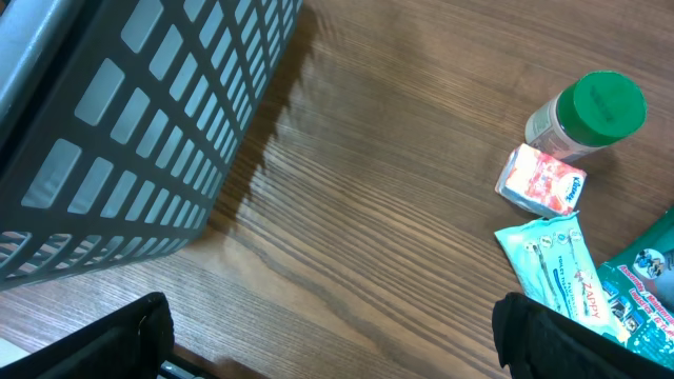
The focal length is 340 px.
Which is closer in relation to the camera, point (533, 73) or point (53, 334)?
point (53, 334)

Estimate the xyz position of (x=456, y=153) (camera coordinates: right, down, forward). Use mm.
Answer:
(133, -42, 381)

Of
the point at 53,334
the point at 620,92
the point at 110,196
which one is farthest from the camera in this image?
the point at 53,334

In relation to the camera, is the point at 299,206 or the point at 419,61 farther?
the point at 419,61

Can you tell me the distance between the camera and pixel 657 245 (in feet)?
1.120

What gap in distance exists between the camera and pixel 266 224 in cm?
36.2

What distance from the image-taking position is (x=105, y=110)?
0.459 ft

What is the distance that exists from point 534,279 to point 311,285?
0.718 ft

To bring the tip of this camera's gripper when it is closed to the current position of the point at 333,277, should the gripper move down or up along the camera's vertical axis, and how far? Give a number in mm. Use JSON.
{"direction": "down", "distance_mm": 55}

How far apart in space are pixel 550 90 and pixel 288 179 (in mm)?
324

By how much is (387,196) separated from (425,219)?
0.157 ft

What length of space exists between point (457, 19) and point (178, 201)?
38.6 centimetres

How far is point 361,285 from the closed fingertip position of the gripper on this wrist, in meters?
0.262

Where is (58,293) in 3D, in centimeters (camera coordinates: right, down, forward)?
(-28.5, 10.5, 34.5)

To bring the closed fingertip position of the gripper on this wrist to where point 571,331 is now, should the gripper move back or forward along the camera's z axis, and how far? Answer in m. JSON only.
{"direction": "back", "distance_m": 0.025}

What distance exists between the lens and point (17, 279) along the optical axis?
137 millimetres

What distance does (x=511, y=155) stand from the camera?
380 millimetres

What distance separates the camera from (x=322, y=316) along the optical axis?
1.120 feet

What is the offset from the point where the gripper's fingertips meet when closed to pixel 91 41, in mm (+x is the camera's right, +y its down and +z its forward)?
(-86, -86, 24)

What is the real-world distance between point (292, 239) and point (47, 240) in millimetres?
232

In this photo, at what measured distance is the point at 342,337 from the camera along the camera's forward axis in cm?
33.7

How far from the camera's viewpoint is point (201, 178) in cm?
27.8

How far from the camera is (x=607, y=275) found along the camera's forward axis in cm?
33.6

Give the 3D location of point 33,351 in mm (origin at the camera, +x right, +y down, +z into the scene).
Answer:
(-299, 158, 333)

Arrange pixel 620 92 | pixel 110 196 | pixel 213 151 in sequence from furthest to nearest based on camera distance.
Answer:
pixel 620 92 > pixel 213 151 > pixel 110 196

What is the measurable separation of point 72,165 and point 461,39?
419 mm
